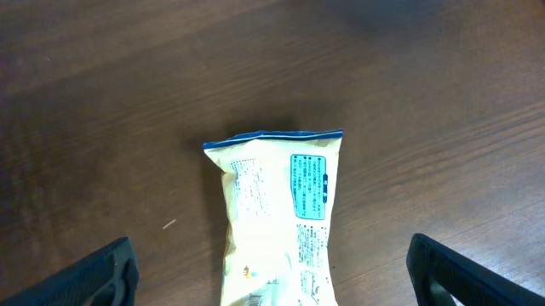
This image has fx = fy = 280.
- What distance is the snack bag at (277,165) from the robot's fingertips?
- 17.0 cm
